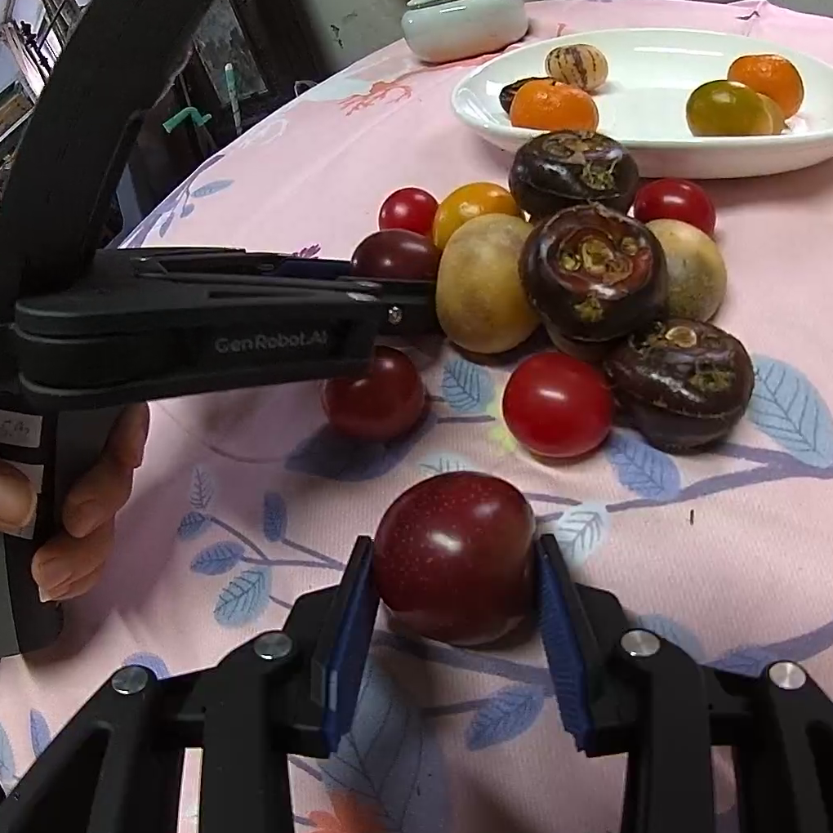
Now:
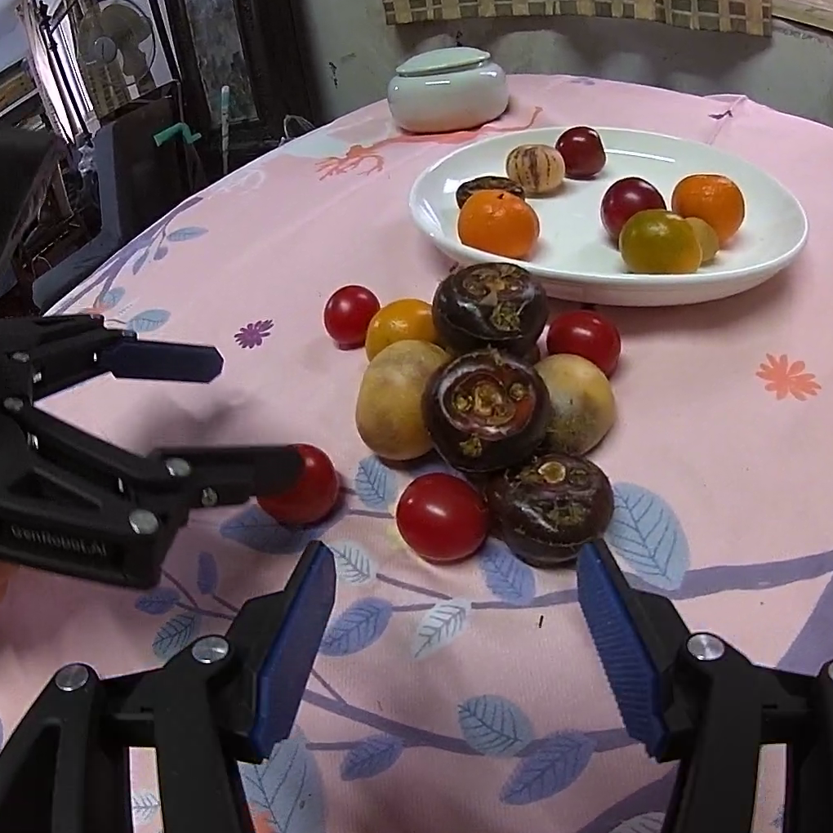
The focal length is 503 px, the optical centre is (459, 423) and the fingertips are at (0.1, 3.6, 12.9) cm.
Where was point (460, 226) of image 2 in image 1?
[513, 119]
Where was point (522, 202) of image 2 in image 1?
[577, 88]
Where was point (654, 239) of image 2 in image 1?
[725, 107]
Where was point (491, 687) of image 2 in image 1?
[646, 604]
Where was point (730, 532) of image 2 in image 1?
out of view
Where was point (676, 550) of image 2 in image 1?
[821, 423]
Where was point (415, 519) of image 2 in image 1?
[528, 409]
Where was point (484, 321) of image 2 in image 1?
[575, 181]
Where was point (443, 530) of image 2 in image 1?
[564, 417]
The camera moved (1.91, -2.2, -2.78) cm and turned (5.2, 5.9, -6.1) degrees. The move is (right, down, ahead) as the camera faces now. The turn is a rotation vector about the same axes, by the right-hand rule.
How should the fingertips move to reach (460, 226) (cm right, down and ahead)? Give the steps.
Match in image 1: (513, 119)
Lens distortion: too large to triangulate
Depth ~ 26.4 cm
Right of the camera ~ 0.0 cm
Down from the camera ~ -10.9 cm
From the fingertips = (right, down, depth) - fingertips = (0.0, -10.9, 26.4) - (0.1, 3.6, 12.9) = (-0.1, -14.5, 13.5) cm
Between the fingers? no
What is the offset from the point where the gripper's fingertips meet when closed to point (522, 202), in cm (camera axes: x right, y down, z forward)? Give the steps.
Match in image 1: (577, 88)
Lens distortion: too large to triangulate
Depth ~ 25.6 cm
Right of the camera ~ 3.5 cm
Down from the camera ~ -12.1 cm
From the fingertips = (right, down, depth) - fingertips = (3.5, -12.1, 25.6) - (0.1, 3.6, 12.9) = (3.4, -15.7, 12.7) cm
Between the fingers? no
